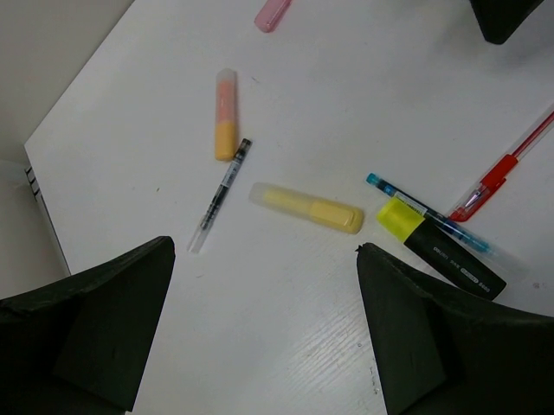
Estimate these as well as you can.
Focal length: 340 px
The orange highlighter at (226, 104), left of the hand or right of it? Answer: Left
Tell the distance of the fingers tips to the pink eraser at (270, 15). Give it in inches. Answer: Around 13.9 in
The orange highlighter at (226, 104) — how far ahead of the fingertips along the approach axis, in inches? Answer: Around 10.4 in
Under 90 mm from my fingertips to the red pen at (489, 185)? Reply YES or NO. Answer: NO
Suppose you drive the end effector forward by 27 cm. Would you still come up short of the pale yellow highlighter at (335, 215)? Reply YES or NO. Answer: NO
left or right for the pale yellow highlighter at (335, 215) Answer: Right
